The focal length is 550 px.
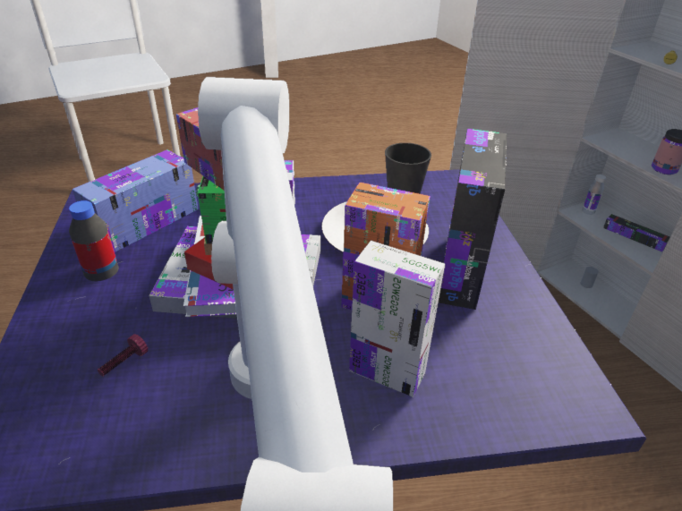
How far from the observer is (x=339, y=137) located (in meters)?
2.927

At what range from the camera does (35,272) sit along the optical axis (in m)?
0.836

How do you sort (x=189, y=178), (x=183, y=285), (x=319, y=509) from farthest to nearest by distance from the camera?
1. (x=189, y=178)
2. (x=183, y=285)
3. (x=319, y=509)

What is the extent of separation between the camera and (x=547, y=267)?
2.060 meters

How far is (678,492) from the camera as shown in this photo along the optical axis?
1383mm

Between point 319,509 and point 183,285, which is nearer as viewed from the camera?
point 319,509

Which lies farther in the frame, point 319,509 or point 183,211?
point 183,211

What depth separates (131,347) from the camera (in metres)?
0.695

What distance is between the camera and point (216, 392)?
0.667 meters

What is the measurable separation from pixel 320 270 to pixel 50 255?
1.423 ft

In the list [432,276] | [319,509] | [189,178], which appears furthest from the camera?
[189,178]

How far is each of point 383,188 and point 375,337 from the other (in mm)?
200

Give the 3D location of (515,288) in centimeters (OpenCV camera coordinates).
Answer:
(26.6, 5.0, 83.3)

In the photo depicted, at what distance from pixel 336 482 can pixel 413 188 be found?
767 mm

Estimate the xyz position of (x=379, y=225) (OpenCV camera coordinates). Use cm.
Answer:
(4.8, -3.8, 68.2)

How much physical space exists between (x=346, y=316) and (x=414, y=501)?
2.598 ft

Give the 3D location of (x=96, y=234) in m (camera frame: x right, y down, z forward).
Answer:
(-0.351, -0.030, 0.780)

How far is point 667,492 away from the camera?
1.382m

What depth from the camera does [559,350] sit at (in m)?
0.735

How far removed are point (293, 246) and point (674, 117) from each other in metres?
1.647

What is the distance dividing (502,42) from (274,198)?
4.579 feet

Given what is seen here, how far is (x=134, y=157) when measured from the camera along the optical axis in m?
2.696
